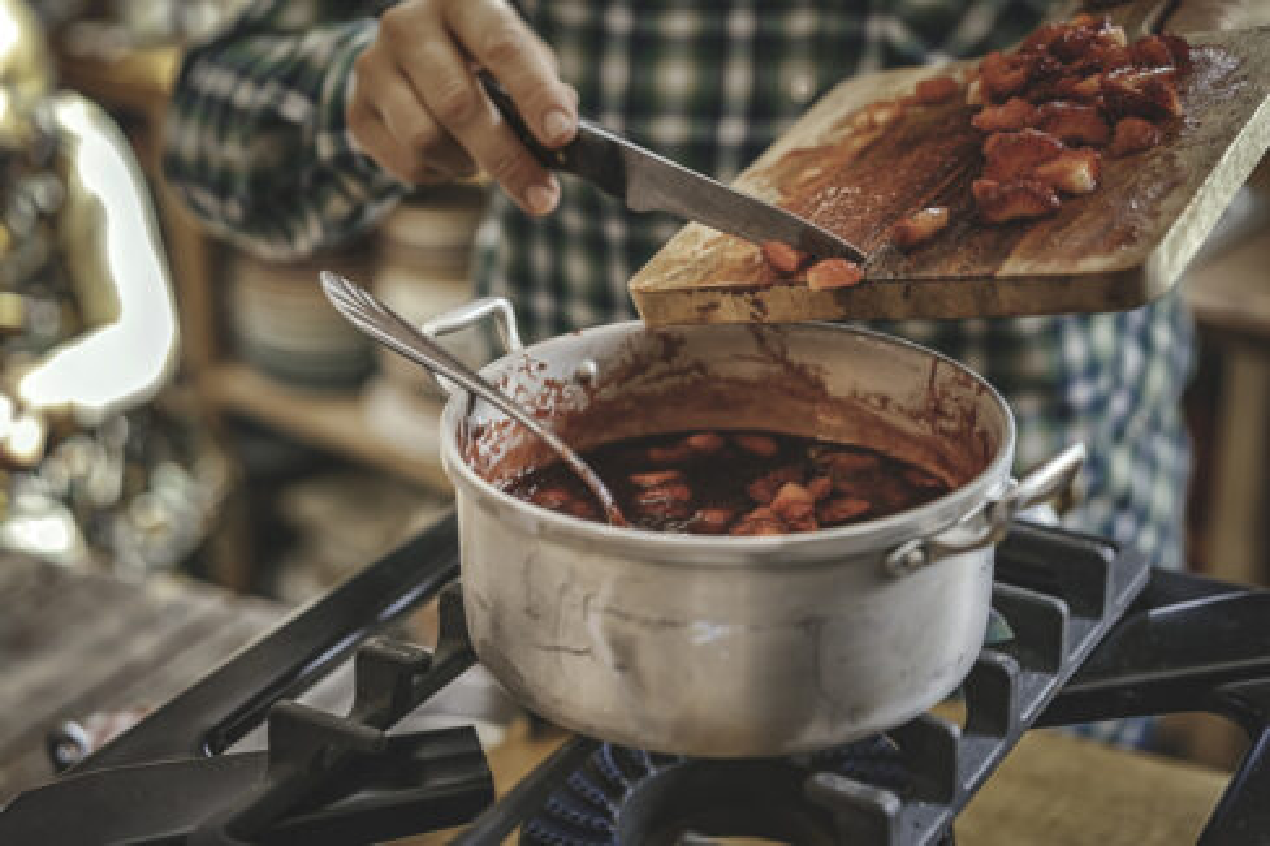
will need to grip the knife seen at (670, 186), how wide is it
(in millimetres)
Roughly 23 millimetres
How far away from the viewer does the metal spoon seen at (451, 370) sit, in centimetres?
Roughly 86.3 centimetres
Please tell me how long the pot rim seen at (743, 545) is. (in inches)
Roughly 8.2 inches
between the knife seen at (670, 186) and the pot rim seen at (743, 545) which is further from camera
The knife
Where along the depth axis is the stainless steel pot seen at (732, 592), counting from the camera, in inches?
Roughly 29.6 inches
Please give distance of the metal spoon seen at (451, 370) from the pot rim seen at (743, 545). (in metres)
Roughly 0.185 metres
